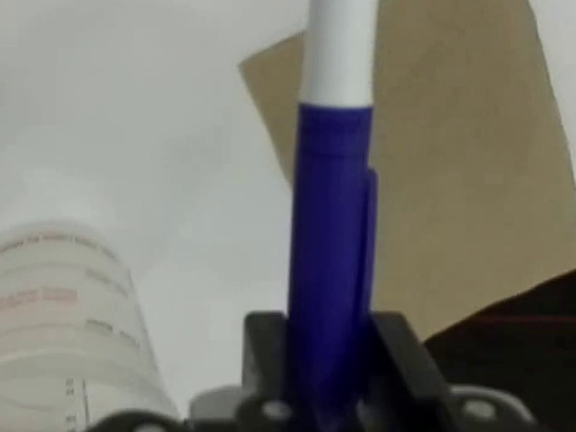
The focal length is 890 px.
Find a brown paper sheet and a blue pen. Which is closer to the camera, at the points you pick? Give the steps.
Brown paper sheet: at (480, 233), depth ≈ 39.6 cm
Blue pen: at (334, 178), depth ≈ 14.2 cm
Compare the depths: 14.2 < 39.6
Closer: blue pen
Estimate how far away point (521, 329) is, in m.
1.456
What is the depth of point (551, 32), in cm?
34.4
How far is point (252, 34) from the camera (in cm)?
33.0
